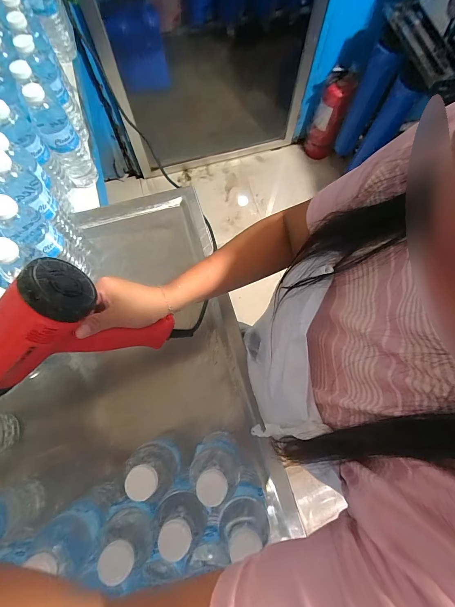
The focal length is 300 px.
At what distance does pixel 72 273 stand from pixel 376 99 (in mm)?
1657

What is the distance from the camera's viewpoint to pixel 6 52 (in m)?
0.54

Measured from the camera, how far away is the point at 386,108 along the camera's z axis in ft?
3.78

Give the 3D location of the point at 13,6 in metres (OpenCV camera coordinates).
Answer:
(-0.409, -0.567, 0.564)

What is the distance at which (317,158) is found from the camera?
1.74m

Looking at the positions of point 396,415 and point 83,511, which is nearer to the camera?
point 396,415

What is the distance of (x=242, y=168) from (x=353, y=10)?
77.2 centimetres

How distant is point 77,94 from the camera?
0.75m

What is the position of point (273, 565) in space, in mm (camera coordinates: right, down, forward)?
(25, 141, 159)

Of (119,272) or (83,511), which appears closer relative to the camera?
(83,511)

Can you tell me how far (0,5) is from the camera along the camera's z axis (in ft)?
1.81

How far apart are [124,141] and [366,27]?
3.917ft

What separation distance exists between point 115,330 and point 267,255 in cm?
23.4

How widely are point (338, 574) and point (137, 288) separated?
317mm

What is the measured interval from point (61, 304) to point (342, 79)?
1.70 metres

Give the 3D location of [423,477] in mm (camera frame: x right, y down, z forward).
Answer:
(100, 89, 151)

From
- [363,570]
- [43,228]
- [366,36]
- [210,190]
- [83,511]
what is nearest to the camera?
[363,570]

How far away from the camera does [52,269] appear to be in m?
0.29

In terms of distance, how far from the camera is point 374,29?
3.976 ft

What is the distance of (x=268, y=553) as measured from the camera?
16.9cm

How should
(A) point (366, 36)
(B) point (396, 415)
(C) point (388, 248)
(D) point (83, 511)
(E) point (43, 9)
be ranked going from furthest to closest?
1. (A) point (366, 36)
2. (E) point (43, 9)
3. (D) point (83, 511)
4. (C) point (388, 248)
5. (B) point (396, 415)

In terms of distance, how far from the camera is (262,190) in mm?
1692

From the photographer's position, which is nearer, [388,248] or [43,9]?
[388,248]
